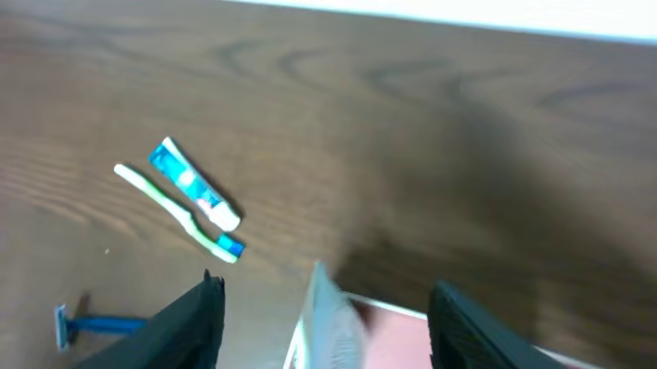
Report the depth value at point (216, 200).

335 mm.

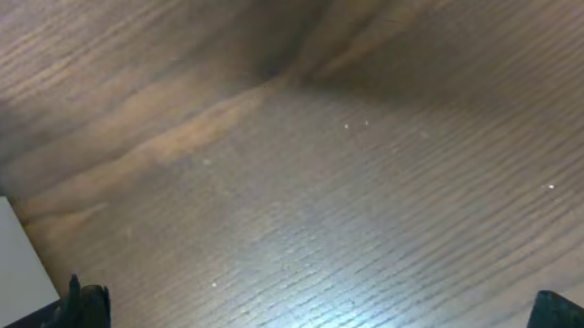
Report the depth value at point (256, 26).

240 mm.

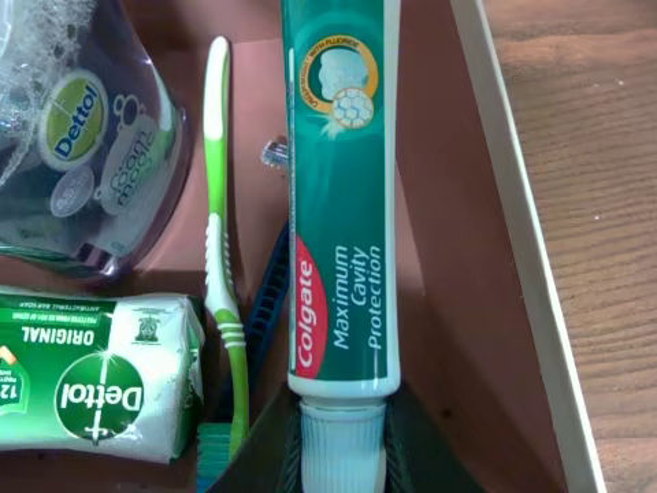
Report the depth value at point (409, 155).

177 mm.

